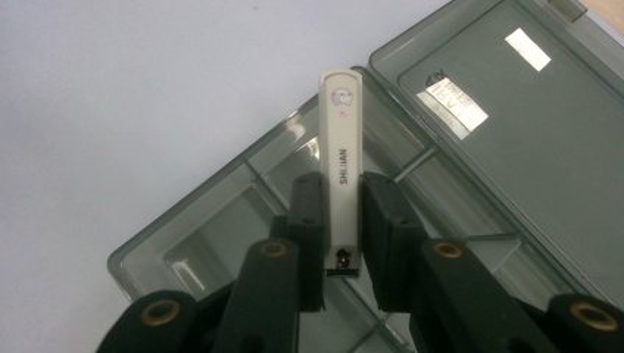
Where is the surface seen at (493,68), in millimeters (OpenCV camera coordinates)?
(103, -61, 180)

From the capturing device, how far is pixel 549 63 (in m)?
0.183

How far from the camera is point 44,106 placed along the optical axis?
17.4 cm

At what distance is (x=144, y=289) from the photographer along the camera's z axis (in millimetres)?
156

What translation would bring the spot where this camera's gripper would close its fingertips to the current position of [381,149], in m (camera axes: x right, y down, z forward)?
(0.029, -0.021, 0.060)

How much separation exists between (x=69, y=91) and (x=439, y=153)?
20.6cm

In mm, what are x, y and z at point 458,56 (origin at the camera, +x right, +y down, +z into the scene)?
(83, -68, 179)

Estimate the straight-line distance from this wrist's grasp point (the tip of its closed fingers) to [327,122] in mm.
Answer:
33

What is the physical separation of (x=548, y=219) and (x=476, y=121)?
0.063 meters

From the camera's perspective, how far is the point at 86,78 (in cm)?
17.8

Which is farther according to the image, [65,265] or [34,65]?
[34,65]

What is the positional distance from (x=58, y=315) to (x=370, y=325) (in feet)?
0.493

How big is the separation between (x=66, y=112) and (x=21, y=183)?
4.3 cm

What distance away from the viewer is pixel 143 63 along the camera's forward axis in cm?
18.1

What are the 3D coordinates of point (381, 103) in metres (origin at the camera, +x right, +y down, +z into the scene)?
(0.038, -0.039, 0.173)

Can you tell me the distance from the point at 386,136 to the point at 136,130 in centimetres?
13.6

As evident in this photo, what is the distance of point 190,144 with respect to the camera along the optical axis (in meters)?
0.172

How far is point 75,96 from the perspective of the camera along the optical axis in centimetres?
17.6

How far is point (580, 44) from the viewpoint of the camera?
0.606ft

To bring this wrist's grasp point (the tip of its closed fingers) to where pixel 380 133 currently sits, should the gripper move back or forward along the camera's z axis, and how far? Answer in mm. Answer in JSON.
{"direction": "forward", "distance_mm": 61}

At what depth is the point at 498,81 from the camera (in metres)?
0.179

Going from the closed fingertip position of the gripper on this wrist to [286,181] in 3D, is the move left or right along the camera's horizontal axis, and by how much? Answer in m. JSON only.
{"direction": "left", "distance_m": 0.022}

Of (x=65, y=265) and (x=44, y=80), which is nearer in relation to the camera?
(x=65, y=265)

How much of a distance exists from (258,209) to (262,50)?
9.2 cm

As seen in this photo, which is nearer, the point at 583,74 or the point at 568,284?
the point at 568,284
